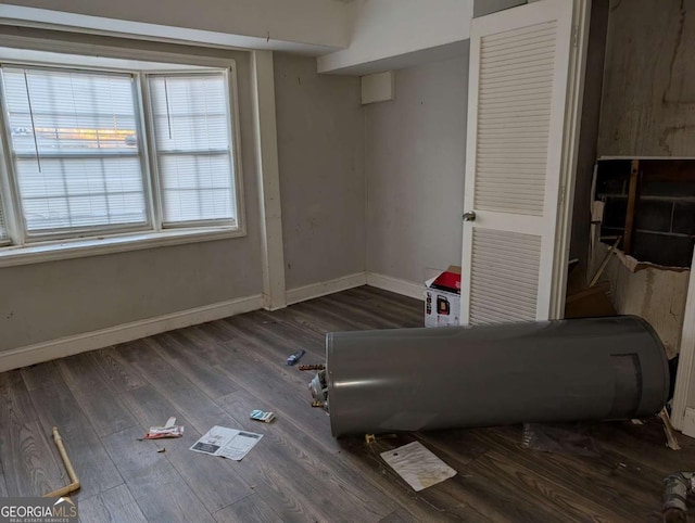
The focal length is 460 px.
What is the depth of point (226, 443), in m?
2.270
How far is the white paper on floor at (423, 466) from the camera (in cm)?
206.1
